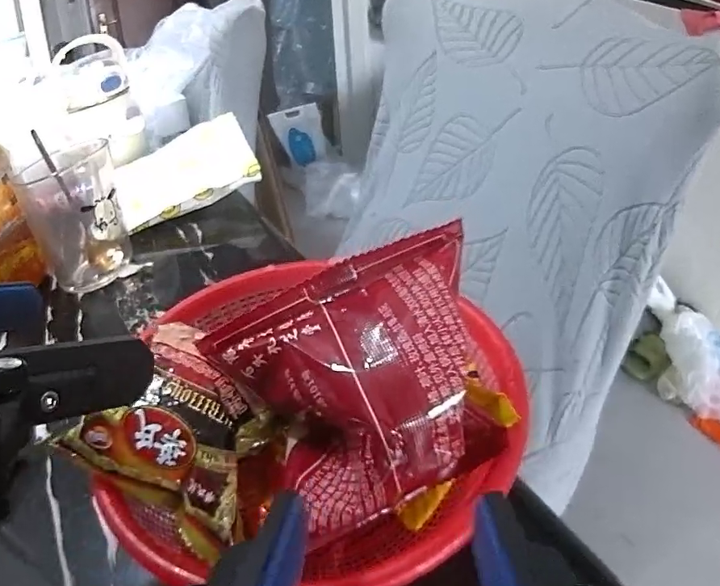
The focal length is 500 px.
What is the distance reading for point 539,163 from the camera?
0.446m

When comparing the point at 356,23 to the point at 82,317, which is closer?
the point at 82,317

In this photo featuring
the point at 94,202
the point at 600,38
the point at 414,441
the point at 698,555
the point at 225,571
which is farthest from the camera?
the point at 698,555

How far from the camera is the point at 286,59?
6.742 ft

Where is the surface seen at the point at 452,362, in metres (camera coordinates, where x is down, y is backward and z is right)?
(0.020, -0.145, 0.027)

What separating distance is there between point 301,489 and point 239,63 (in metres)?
0.583

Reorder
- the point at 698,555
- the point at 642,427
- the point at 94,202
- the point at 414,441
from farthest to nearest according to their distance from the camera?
the point at 642,427 → the point at 698,555 → the point at 94,202 → the point at 414,441

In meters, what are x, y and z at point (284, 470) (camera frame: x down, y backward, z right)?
(0.059, -0.159, -0.026)

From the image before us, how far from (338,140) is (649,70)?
6.119ft

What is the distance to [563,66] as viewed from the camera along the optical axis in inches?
16.86

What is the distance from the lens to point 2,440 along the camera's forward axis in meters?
0.067

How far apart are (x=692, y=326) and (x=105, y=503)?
1.385m

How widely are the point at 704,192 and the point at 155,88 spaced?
132.4 cm

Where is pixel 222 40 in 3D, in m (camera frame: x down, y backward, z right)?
(-0.313, -0.538, -0.168)

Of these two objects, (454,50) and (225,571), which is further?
(454,50)

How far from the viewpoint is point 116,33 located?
3036 mm

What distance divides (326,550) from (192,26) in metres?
0.694

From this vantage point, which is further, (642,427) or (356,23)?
(356,23)

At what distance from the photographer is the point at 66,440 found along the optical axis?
0.146 m

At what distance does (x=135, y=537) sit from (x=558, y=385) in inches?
15.70

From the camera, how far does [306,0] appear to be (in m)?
1.858

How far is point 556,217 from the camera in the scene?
0.433 meters

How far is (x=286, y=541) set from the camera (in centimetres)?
9.3
